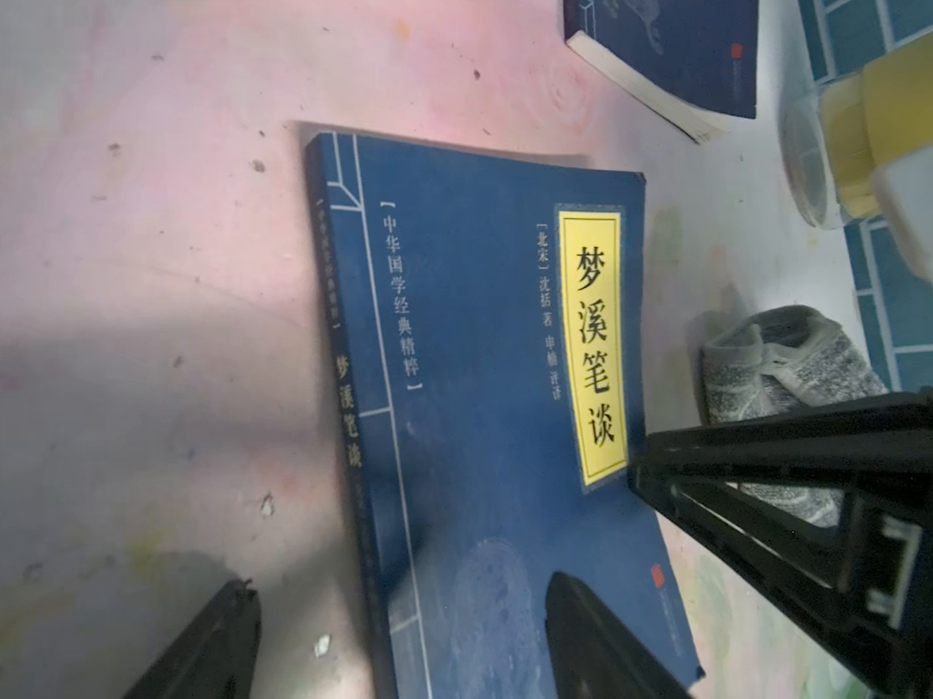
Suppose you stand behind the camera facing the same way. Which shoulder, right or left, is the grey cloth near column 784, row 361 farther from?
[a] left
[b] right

a

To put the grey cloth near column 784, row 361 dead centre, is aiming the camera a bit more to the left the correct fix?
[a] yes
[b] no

b

